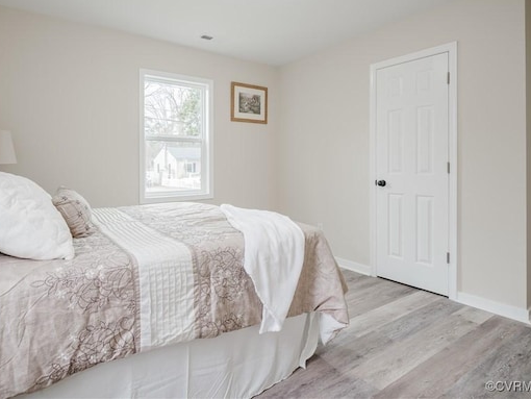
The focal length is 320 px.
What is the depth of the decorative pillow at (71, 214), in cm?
170.2
